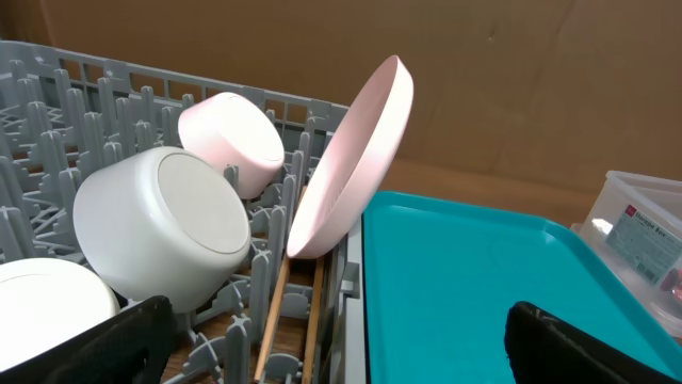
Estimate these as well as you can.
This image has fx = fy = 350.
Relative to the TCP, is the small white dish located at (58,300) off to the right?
No
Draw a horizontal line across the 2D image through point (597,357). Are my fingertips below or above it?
Above
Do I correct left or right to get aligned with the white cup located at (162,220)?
Left
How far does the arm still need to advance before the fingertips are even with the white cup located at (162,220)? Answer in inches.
3.8in
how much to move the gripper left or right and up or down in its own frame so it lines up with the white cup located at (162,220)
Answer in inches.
4.0in left and 1.1in down
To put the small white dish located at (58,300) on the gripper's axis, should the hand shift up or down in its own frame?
Down
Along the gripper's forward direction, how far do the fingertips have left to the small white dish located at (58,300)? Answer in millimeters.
34mm
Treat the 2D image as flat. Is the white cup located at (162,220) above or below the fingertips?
Above
